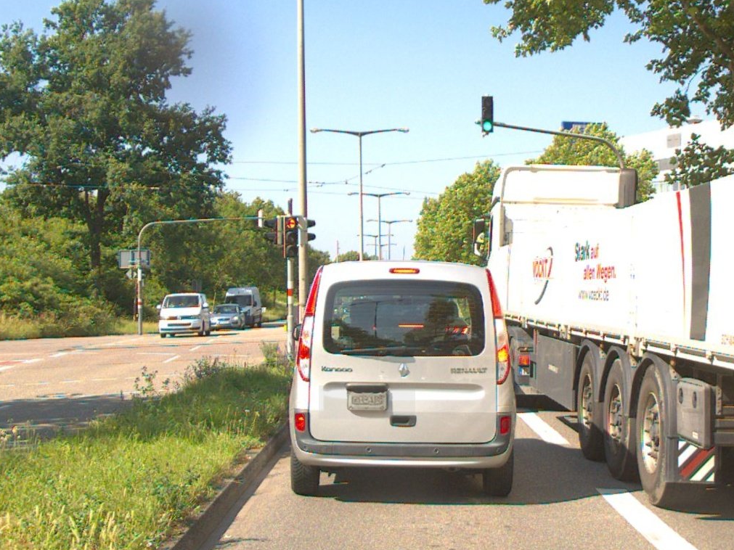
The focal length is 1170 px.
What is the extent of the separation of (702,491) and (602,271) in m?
2.94

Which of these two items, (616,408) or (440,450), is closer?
(440,450)

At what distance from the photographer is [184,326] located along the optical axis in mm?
51134

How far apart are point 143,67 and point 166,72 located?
1.62m

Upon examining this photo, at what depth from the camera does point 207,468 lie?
838cm

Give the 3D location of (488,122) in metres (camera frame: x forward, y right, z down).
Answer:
(27.30, 2.83, -3.39)

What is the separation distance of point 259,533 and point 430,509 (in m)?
1.53

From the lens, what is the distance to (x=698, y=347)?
753 centimetres

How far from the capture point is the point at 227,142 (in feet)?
261

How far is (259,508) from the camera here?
8.54m

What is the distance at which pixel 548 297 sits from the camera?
14.0 m

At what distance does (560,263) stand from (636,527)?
18.3 feet

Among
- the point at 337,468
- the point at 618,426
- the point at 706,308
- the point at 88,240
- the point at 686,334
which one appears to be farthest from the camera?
the point at 88,240

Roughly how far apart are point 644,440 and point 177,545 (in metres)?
4.10

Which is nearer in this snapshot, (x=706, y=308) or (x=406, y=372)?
(x=706, y=308)

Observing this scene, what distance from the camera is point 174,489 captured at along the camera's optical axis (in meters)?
7.16

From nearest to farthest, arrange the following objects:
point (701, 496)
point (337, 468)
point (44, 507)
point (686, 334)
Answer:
point (44, 507)
point (686, 334)
point (701, 496)
point (337, 468)

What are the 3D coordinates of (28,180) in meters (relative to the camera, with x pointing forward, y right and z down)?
(69.35, -19.81, -5.29)

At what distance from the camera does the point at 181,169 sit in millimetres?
77022

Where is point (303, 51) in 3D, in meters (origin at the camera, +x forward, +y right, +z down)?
(27.43, -1.49, -4.96)

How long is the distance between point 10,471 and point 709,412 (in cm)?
483

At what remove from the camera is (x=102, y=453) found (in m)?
9.42

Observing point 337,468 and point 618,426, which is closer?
point 337,468
